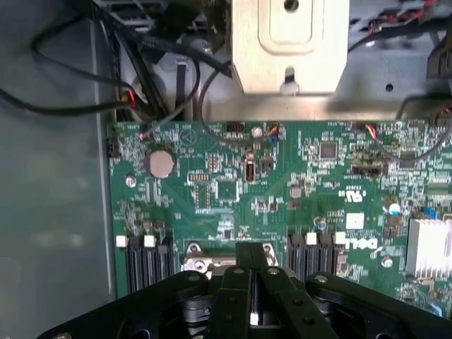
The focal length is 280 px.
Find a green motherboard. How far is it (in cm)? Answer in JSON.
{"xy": [297, 187], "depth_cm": 20.4}
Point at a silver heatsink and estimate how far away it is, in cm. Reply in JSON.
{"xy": [429, 253], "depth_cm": 19.9}
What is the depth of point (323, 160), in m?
0.202
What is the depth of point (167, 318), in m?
0.092
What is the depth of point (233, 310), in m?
0.080
